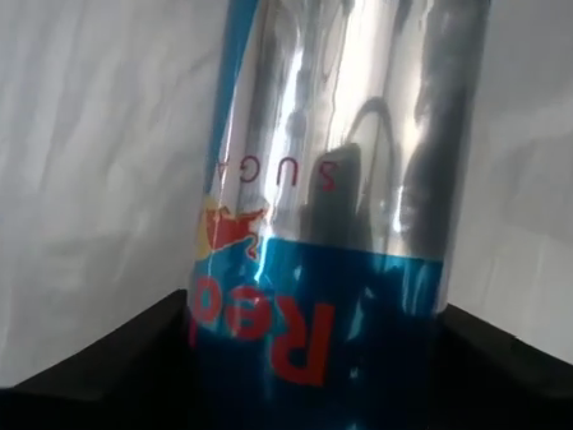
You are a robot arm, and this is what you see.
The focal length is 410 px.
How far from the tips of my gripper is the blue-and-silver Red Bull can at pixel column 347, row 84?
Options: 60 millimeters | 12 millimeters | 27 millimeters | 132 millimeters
60 millimeters
